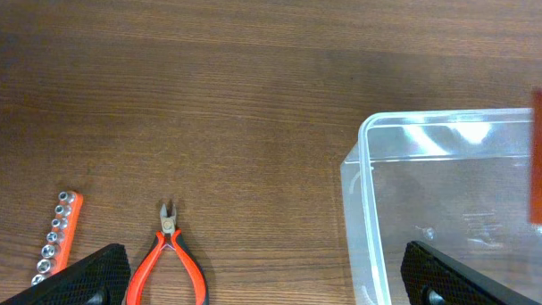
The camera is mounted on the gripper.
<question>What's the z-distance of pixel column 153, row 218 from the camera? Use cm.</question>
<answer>29.2</answer>
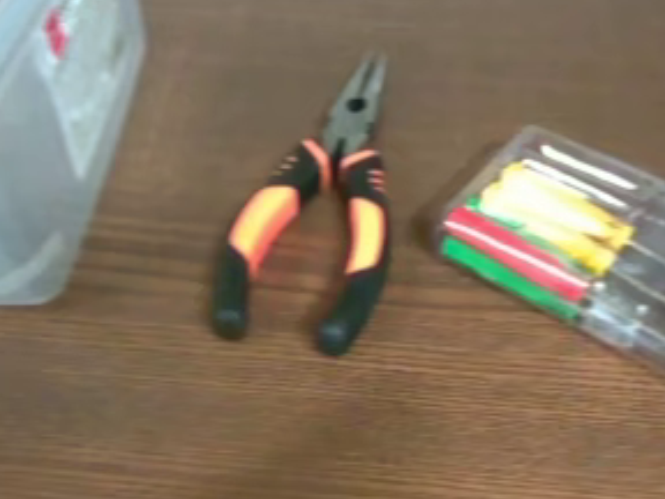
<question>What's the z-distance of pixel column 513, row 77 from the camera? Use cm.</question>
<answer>35.6</answer>
